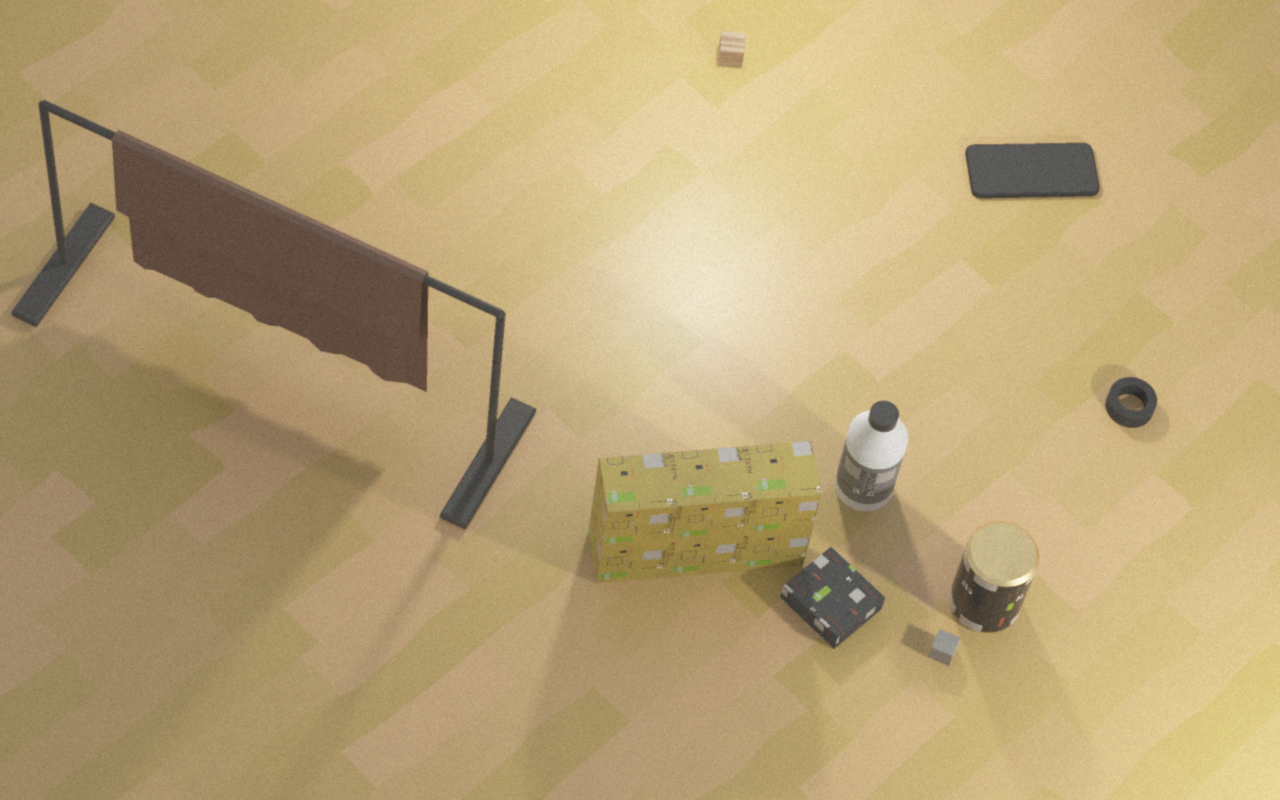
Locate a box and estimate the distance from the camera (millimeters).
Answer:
[832, 597], 3247 millimeters

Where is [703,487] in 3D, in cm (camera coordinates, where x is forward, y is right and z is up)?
(316.1, 6.3, -8.6)

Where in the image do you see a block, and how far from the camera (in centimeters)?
(731, 49), 359.8 centimeters

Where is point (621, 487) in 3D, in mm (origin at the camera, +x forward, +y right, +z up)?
(3153, -18, -86)

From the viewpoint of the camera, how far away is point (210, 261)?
3.27 metres

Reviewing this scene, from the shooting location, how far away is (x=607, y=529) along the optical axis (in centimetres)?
316.7

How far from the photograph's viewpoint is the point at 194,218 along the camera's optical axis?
3180 mm

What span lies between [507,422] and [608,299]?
0.647 ft

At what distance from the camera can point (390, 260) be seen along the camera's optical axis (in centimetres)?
309.0

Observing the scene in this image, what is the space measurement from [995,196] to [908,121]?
137mm

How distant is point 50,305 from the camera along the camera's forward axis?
132.89 inches

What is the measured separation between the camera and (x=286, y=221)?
311.0 cm

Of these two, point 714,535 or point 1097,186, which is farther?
point 1097,186

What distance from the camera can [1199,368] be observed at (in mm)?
3460

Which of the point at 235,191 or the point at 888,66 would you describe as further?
the point at 888,66

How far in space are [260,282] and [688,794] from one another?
676 mm

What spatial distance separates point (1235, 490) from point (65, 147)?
1.31 m

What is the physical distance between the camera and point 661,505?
3146 mm
